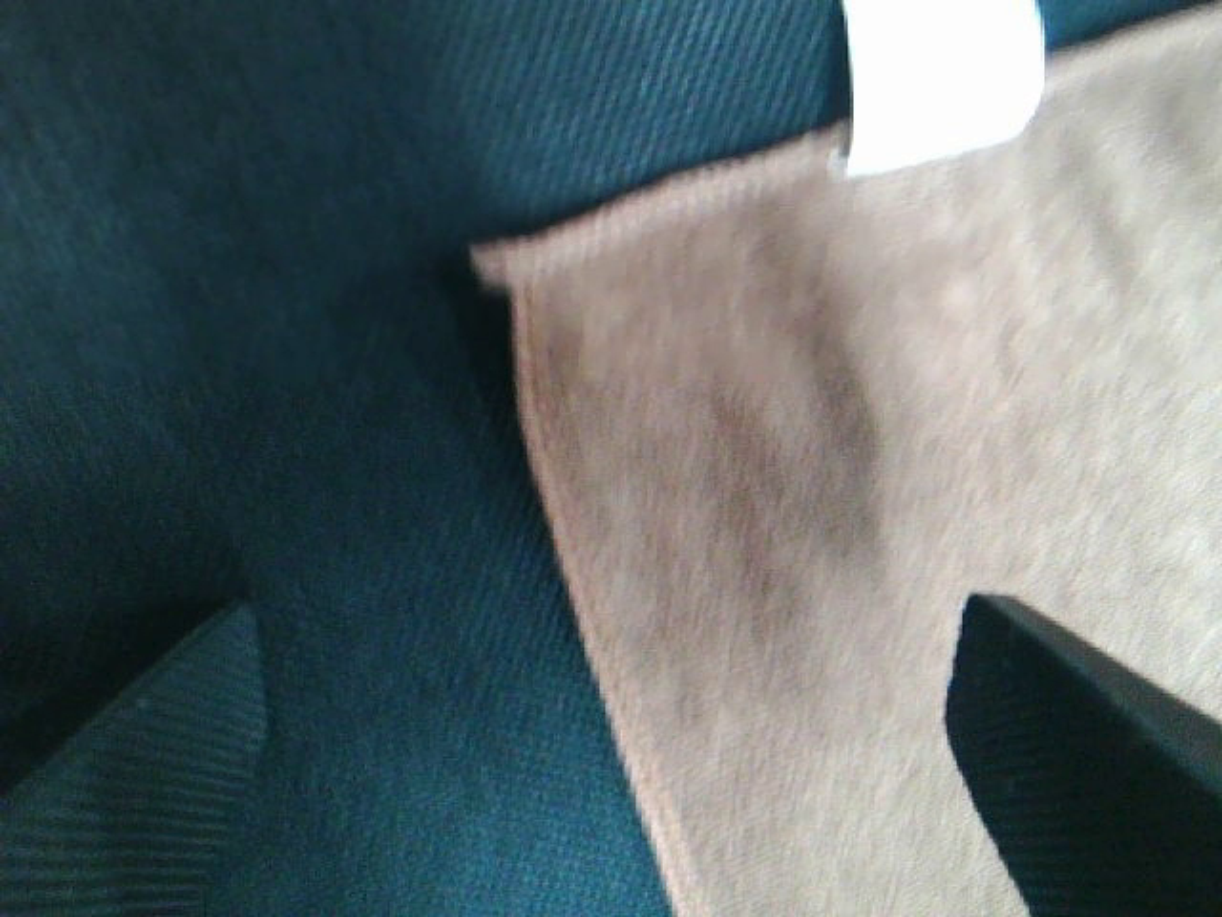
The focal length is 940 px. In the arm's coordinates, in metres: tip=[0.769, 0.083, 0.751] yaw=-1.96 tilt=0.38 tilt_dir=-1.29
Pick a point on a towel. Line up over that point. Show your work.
Towel: pixel (764, 461)
Where the gripper would land: (562, 611)
Gap right in the picture ≈ 0.032 m
Gap up in the picture ≈ 0.022 m
Picture right, in the arm's axes = (cos(yaw), sin(yaw)) = (cos(-1.96), sin(-1.96)) = (-0.379, -0.925)
Picture up, in the arm's axes = (-sin(yaw), cos(yaw)) = (0.925, -0.379)
Move = gap right × picture right + gap up × picture up = 0.032 × (-0.379, -0.925) + 0.022 × (0.925, -0.379) = (0.008, -0.038) m
Target = tip + move = (0.769, 0.083) + (0.008, -0.038) = (0.777, 0.045) m
Distance to move = √(0.008² + (-0.038)²) = 0.039 m
Lined up before the move (within 0.02 m)? 0.039 ≥ 0.02, so no
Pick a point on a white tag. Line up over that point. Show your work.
White tag: pixel (940, 79)
Where the gripper would land: (562, 611)
Gap right in the picture ≈ 0.058 m
Gap up in the picture ≈ 0.080 m
Picture right, in the arm's axes = (cos(yaw), sin(yaw)) = (cos(-1.96), sin(-1.96)) = (-0.379, -0.925)
Picture up, in the arm's axes = (-sin(yaw), cos(yaw)) = (0.925, -0.379)
Move = gap right × picture right + gap up × picture up = 0.058 × (-0.379, -0.925) + 0.080 × (0.925, -0.379) = (0.052, -0.084) m
Target = tip + move = (0.769, 0.083) + (0.052, -0.084) = (0.821, -0.001) m
Distance to move = √(0.052² + (-0.084)²) = 0.099 m
Lined up before the move (within 0.02 m)? 0.099 ≥ 0.02, so no
